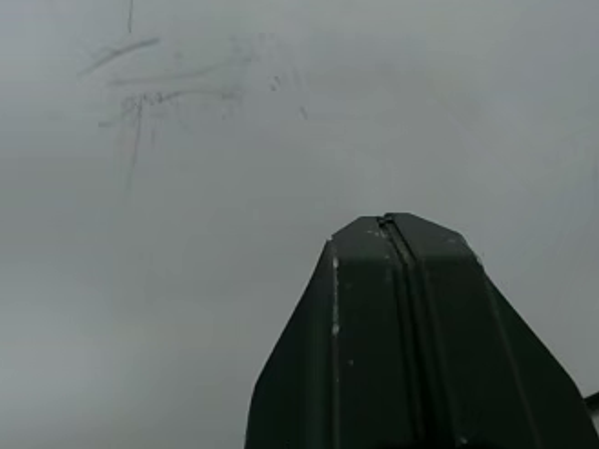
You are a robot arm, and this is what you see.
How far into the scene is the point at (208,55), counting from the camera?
12.1 cm

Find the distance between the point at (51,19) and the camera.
11.0 cm

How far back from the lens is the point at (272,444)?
6.6 cm

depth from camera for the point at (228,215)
12.6 cm

